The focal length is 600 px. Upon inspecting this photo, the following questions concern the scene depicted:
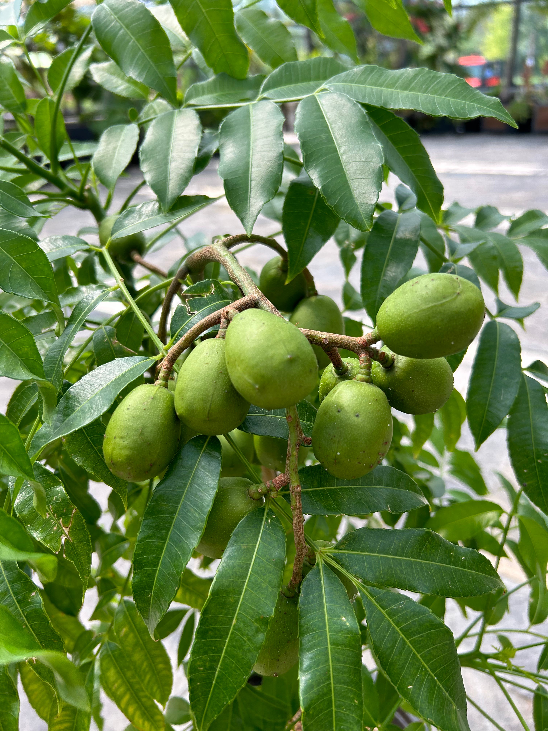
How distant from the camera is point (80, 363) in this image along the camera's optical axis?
0.57 m

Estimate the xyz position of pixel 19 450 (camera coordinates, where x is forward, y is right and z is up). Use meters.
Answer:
(0.31, -0.13, -0.04)

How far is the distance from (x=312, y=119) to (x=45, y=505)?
0.98 ft

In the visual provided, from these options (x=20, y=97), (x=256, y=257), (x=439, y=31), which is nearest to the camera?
(x=20, y=97)

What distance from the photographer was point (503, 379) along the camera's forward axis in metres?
0.50

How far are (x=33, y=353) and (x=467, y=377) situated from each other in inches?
77.6

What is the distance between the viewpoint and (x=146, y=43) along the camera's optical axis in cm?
46

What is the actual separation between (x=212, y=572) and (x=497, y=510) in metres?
0.77

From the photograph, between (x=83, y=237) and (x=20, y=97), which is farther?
(x=83, y=237)

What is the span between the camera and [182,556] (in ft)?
1.07

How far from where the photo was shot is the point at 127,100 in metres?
5.08

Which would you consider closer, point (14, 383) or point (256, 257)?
point (14, 383)

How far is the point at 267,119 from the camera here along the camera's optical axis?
43 centimetres

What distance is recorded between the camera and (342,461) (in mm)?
327

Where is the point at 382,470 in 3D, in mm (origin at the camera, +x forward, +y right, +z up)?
(388, 70, -68)

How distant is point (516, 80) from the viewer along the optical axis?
7.82 m

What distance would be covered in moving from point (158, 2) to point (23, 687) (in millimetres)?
686

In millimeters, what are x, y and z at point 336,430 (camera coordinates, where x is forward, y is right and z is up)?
(325, 34, -35)

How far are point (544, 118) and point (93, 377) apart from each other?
757 centimetres

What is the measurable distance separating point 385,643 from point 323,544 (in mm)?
84

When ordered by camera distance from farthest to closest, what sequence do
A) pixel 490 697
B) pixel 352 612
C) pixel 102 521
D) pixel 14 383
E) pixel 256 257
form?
pixel 256 257 → pixel 14 383 → pixel 102 521 → pixel 490 697 → pixel 352 612

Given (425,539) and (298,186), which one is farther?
(298,186)

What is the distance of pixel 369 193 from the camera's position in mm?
365
